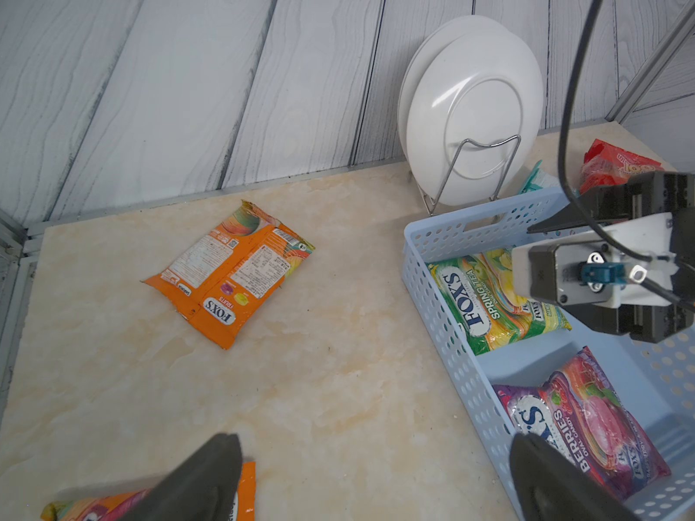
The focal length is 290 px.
The spot at pixel [538, 387] and the basket located at [449, 234]: which is further from the camera?
(A) the basket located at [449, 234]
(B) the spot at pixel [538, 387]
(A)
The spot at pixel [333, 165] and the spot at pixel [443, 328]: which is further from the camera?
(A) the spot at pixel [333, 165]
(B) the spot at pixel [443, 328]
(A)
The spot at pixel [144, 82] and the spot at pixel [287, 160]: which is further from the camera?
(A) the spot at pixel [144, 82]
(B) the spot at pixel [287, 160]
(B)
What's the depth to the spot at pixel [650, 137]?
(A) 60.3 cm
(B) 479.0 cm
(C) 120.3 cm
(D) 240.0 cm
(A)
